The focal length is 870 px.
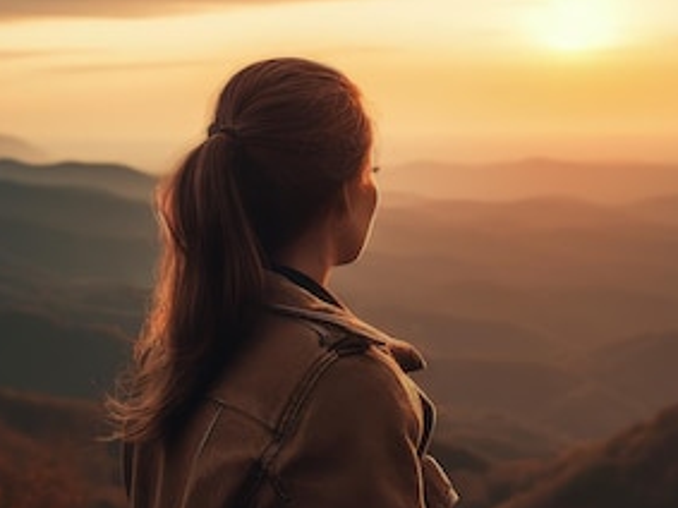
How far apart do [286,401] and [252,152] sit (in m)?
0.70

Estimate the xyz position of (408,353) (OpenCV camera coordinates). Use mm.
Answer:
(202, 283, 2495)

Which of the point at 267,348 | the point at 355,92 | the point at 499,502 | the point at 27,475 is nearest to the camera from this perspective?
the point at 267,348

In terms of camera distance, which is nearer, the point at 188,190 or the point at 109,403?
the point at 188,190

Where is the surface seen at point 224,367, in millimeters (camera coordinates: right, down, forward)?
(-292, 292, 2299)

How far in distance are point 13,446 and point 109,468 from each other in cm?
669

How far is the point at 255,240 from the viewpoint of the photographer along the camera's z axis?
232 centimetres

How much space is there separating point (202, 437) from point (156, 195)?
767 mm

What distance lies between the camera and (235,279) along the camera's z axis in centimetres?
226

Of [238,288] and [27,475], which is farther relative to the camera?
[27,475]

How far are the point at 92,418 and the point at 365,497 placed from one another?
65116 mm

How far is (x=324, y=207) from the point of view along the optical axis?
2.48m

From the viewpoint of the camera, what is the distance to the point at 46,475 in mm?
32907

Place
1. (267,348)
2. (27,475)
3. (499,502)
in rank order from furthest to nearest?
(499,502) > (27,475) > (267,348)

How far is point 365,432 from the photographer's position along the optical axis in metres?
1.99

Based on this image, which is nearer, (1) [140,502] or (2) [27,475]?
(1) [140,502]

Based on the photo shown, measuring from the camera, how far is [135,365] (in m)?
2.97

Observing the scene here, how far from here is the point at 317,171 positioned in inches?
94.2

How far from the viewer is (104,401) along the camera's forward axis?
9.60 feet

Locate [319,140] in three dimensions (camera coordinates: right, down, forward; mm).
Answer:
(-48, -310, 2375)

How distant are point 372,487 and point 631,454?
166 ft

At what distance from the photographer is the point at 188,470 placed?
2259mm

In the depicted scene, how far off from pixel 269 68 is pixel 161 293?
2.52ft
